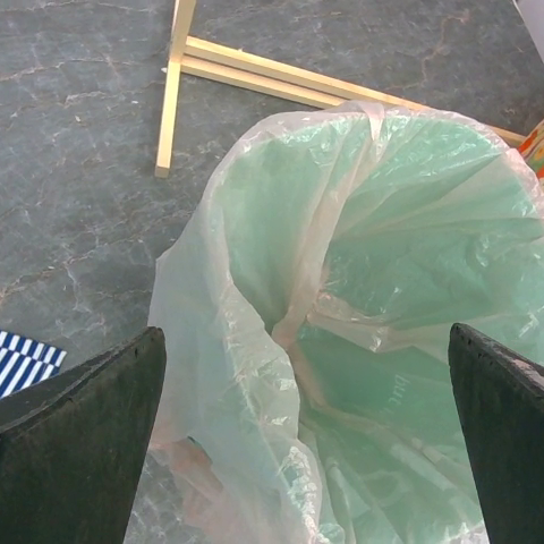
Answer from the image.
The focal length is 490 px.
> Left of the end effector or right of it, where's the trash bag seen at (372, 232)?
From what I can see, right.
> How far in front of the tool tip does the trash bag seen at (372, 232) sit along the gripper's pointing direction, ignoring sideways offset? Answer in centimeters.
Looks like 18.8 centimeters.
